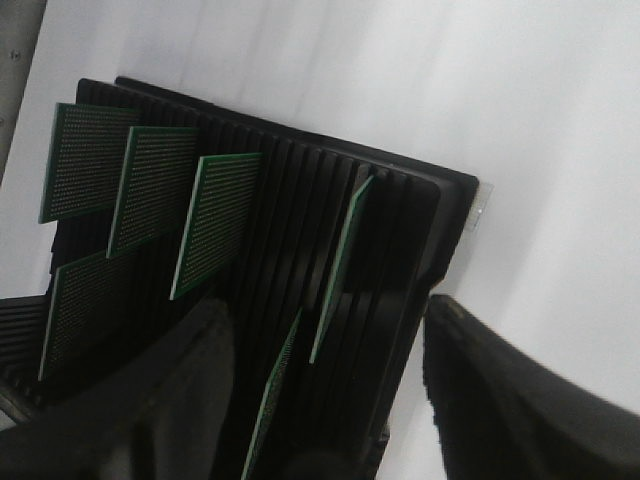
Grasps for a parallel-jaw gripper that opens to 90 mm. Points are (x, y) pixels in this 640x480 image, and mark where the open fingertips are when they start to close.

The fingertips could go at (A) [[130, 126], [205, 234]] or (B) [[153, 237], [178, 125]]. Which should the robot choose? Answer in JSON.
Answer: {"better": "A", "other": "finger_hits_object"}

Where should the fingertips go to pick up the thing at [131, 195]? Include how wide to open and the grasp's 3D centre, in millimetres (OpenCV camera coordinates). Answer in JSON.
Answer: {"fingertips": [[154, 268], [170, 112]], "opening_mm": 77, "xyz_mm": [-78, -14, 243]}

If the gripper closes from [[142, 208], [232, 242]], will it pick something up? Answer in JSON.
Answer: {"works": false, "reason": "blocked"}

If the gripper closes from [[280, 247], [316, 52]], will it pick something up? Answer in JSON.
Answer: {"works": false, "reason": "misses"}

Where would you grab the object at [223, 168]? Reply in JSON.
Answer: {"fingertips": [[205, 308], [229, 131]]}

